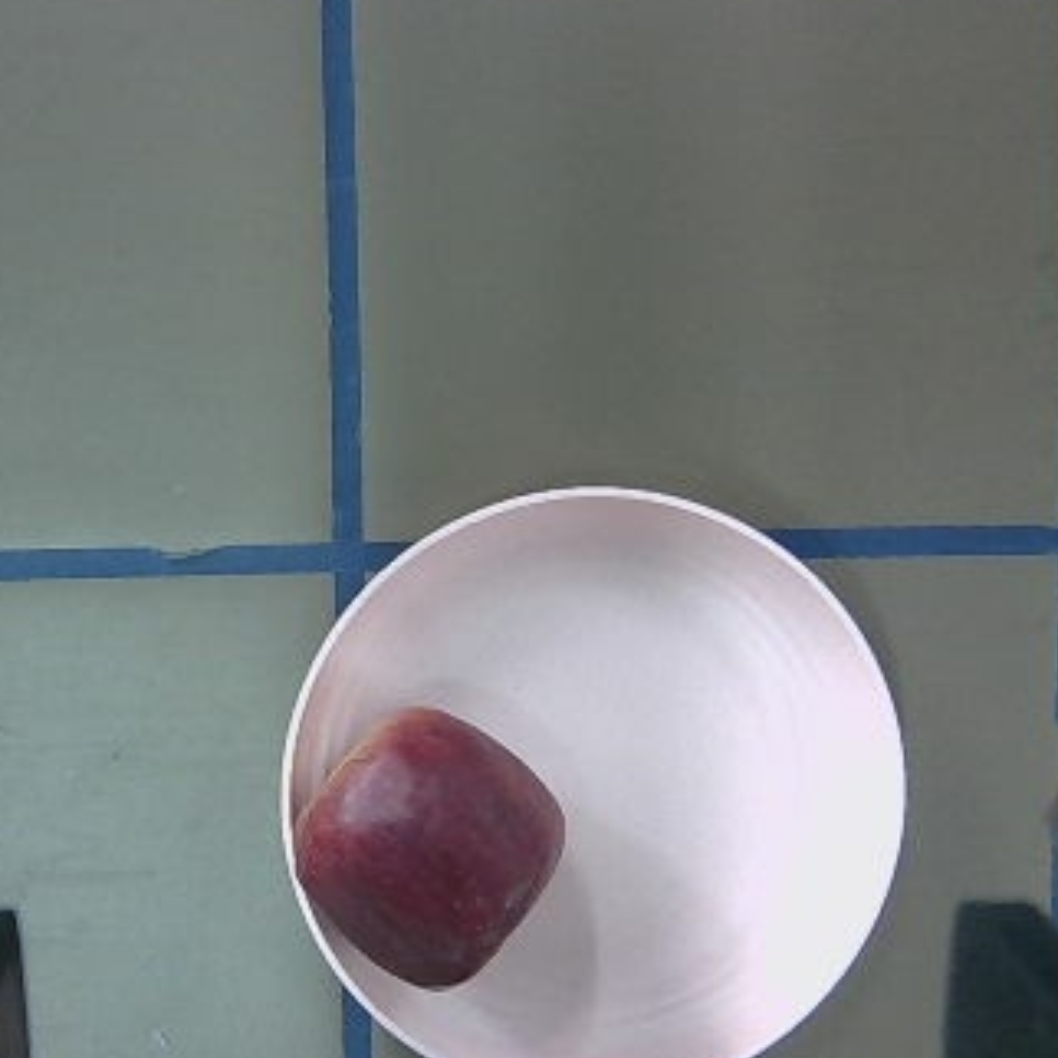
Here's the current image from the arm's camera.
Input: If the arm's fingers were set just wide enough for the apple, would they be too narrow for the plate @ (708,747)?
Output: yes
Input: Would a sticker reading 'bigger of the pair' be misplaced if it went on the apple rather than the plate @ (708,747)?
Output: yes
